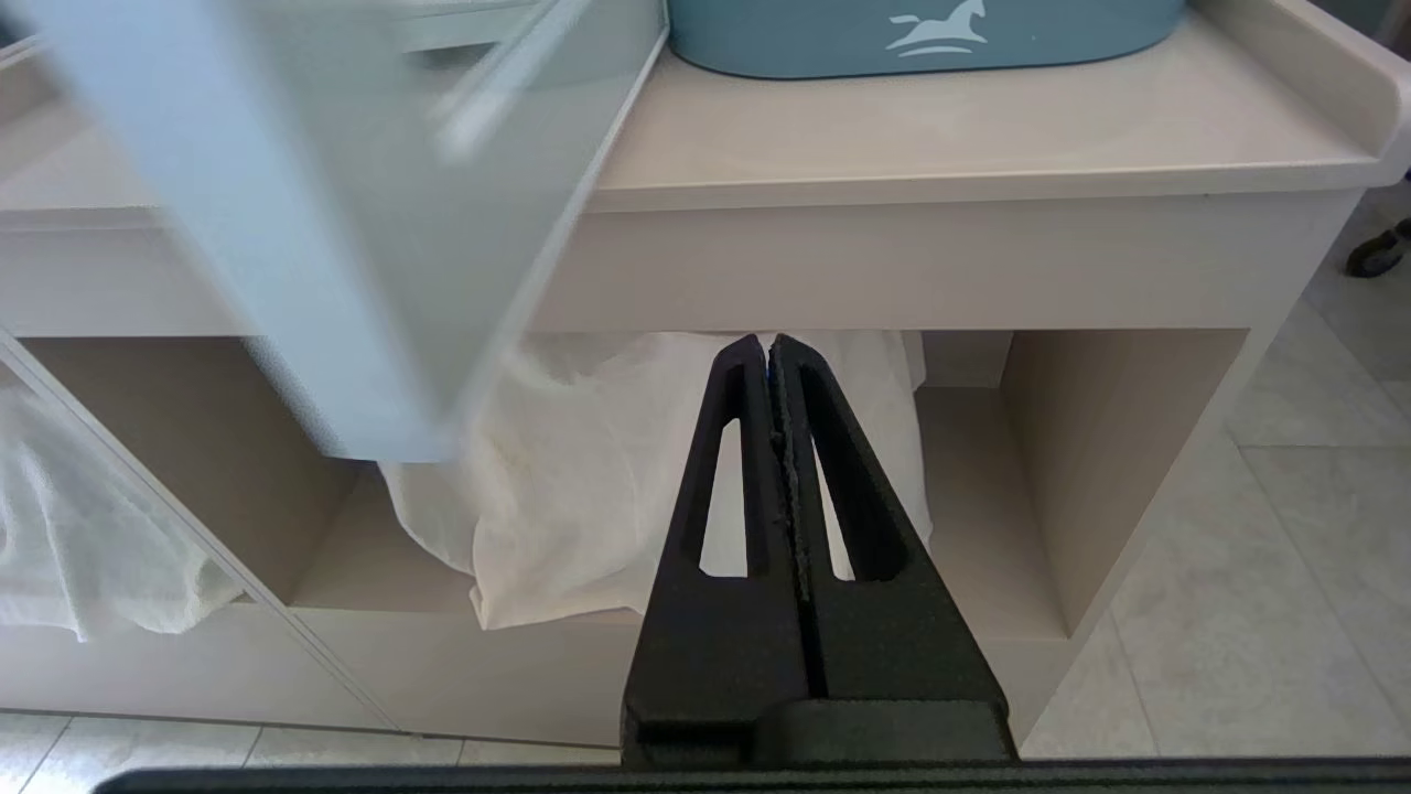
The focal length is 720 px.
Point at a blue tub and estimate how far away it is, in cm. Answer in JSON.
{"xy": [772, 43], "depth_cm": 42.2}
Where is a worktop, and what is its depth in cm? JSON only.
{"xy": [991, 142], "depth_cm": 36.2}
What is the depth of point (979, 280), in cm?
38.9
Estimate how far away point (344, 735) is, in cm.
107.3
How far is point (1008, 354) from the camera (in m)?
0.878
